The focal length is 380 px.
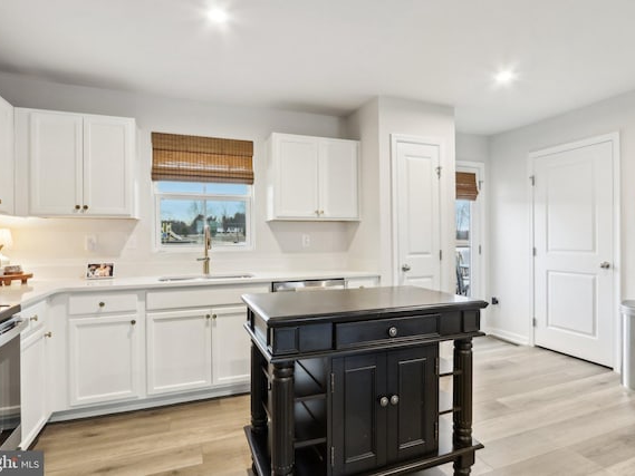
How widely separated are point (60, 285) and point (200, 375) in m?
1.15

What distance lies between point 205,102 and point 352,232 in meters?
1.89

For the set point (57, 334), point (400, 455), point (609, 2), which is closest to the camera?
point (400, 455)

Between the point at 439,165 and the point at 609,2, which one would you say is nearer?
the point at 609,2

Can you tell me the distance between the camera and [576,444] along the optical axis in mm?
2261

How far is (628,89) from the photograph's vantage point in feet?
10.9

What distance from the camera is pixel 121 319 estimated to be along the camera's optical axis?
269 cm

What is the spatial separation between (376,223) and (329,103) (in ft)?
4.08

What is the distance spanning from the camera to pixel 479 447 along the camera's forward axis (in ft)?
5.85

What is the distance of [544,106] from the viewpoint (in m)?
3.75

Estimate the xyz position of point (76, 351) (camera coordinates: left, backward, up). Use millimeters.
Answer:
(1629, -2596, -770)

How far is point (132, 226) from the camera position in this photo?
131 inches

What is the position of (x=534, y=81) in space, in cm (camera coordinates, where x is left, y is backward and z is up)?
(-183, -317, 132)

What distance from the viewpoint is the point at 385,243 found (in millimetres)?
3463

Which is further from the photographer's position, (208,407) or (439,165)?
(439,165)

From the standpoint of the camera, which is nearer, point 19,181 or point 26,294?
point 26,294

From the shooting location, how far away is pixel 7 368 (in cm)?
181

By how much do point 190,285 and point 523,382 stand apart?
289cm

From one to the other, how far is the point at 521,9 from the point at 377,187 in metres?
1.69

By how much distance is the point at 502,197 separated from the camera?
4661 mm

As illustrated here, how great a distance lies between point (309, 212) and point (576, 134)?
9.33ft

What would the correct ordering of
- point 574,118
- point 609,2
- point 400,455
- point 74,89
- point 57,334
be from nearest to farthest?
point 400,455 → point 609,2 → point 57,334 → point 74,89 → point 574,118

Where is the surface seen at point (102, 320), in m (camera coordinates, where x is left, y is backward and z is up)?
(1.49, -2.65, -0.57)
